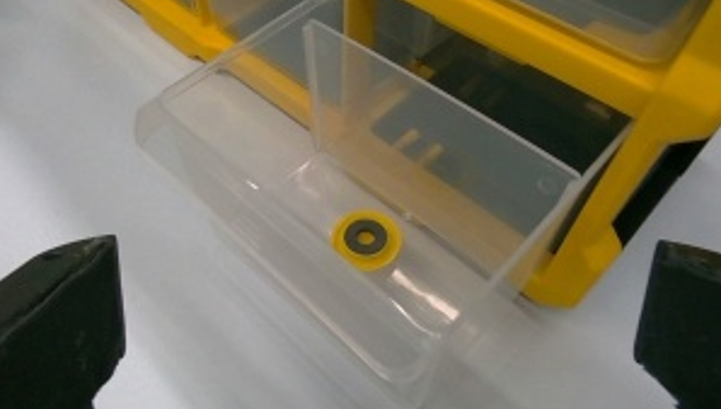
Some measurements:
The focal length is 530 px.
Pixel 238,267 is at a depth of 10 inches.
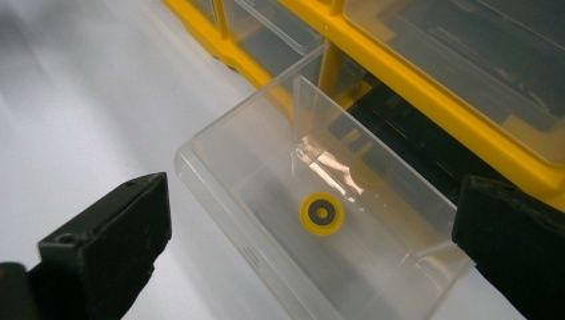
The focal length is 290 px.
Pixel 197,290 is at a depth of 8 inches.
